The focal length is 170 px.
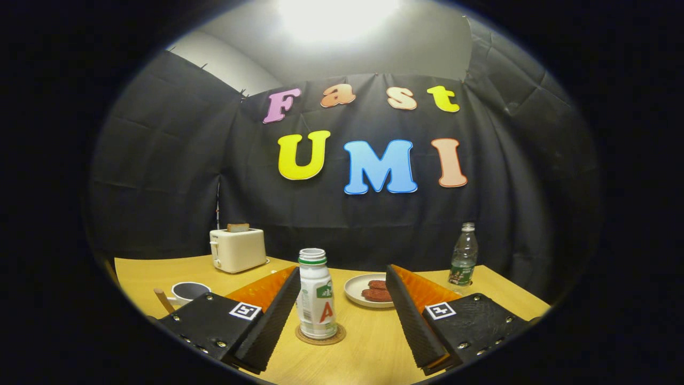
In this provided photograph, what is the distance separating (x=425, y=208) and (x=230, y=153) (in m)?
1.402

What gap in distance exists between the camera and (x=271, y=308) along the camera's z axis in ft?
0.230

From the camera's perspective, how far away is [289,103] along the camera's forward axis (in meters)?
1.065

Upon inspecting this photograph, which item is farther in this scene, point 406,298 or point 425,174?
point 425,174

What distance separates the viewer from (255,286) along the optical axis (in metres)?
0.093

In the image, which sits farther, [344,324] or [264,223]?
[264,223]

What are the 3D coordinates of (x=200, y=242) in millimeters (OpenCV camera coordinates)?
(-1016, 343, 863)

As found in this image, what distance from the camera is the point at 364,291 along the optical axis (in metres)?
0.394

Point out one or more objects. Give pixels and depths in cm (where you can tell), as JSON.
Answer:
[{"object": "bottle", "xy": [316, 293], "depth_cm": 20.0}, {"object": "coaster", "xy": [328, 341]}]

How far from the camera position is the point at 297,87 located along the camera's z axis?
1.070m

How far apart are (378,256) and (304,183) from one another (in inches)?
22.85

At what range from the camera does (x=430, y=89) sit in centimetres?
83.0

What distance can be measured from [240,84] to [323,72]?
37.78 inches

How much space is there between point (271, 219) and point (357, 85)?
113.3 centimetres

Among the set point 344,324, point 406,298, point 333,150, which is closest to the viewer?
point 406,298

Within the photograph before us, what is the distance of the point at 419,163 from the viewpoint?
799mm

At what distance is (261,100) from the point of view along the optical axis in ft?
3.759

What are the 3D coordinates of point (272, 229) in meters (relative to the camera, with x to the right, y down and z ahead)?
(-0.428, 0.198, 0.944)
